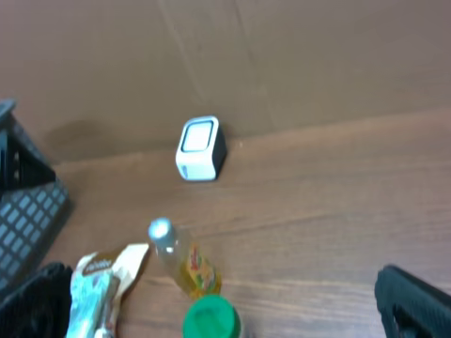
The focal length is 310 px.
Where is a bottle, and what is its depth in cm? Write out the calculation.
Pixel: (194, 275)
Opposite edges: (167, 270), (197, 248)
Size in the image = √((197 − 167)² + (270 − 248)²) = 37 px
True size ≈ 4.8 cm
Distance = focal length × true size ÷ size in the image = 310 × 4.8 ÷ 37 = 40.2 cm
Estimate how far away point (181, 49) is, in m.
0.64
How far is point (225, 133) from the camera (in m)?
0.77
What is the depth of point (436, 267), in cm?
38.7
